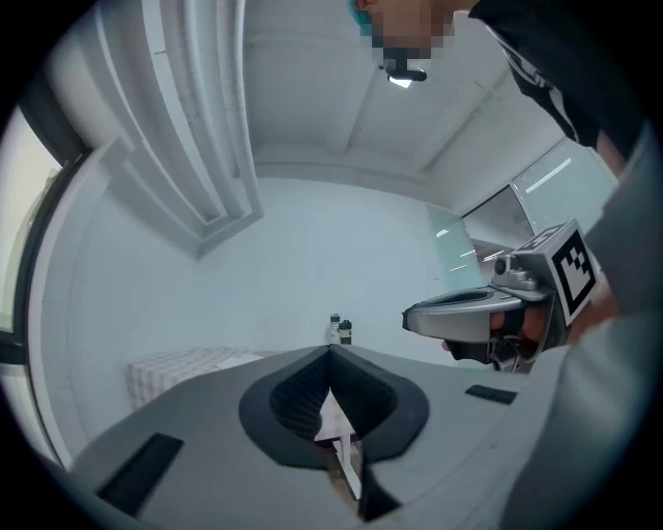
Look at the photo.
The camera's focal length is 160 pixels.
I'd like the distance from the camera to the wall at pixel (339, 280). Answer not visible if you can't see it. Roughly 1.30 metres
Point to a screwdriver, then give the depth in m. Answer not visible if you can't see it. not visible
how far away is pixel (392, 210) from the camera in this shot Roughly 1.71 metres
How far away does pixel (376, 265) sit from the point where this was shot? Roughly 1.43 metres
